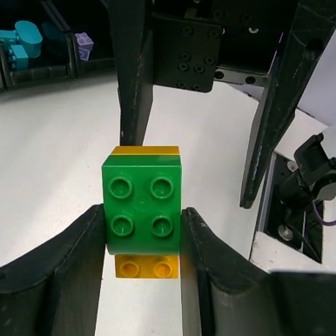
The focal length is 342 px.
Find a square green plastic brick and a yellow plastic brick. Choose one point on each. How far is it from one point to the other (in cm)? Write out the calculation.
Square green plastic brick: at (144, 204), depth ~ 13.3 cm
Yellow plastic brick: at (147, 265), depth ~ 16.1 cm
Gap across the image ~ 3.1 cm
Depth gap = 16.1 - 13.3 = 2.8 cm
Distance = sqrt(gap across the image**2 + depth gap**2) = sqrt(3.1**2 + 2.8**2) = 4.2 cm
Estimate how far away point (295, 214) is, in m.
0.605
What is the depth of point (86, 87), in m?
0.615
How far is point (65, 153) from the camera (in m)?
0.522
